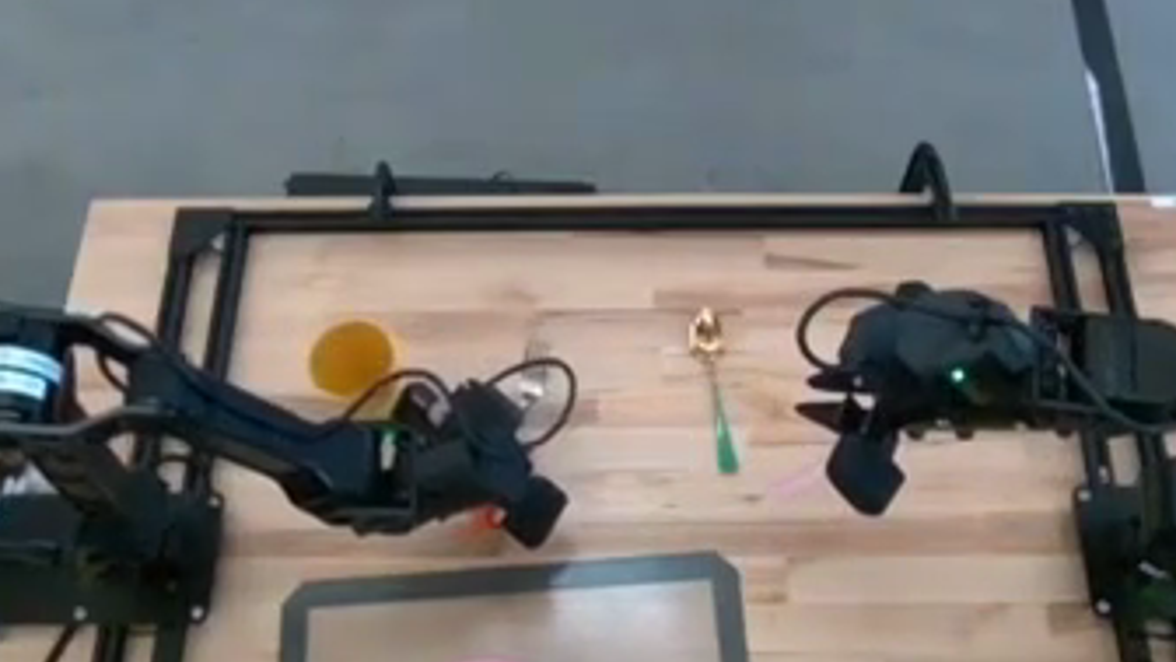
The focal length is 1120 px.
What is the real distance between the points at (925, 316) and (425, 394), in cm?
44.6
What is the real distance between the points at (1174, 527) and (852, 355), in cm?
31.9
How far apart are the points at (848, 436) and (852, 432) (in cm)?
0.4
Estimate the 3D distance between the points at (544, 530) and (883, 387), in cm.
32.2
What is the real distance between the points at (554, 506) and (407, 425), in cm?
16.1
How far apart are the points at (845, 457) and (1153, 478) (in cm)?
29.9
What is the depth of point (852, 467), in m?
0.81
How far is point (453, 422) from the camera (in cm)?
92.9
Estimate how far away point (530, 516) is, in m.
0.94
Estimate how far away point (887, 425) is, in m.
0.85
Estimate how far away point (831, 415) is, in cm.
87.7
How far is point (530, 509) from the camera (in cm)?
93.9
